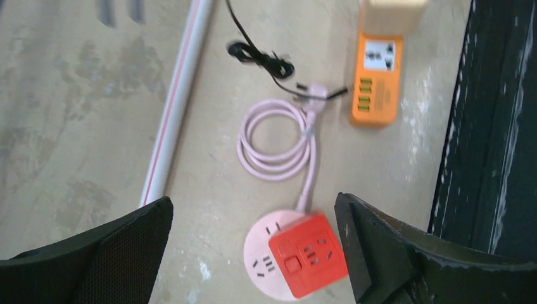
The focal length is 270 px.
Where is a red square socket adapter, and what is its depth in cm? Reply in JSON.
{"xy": [304, 246], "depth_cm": 24.7}
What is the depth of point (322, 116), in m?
0.345
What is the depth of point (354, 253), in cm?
13.0
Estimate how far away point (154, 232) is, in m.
0.121
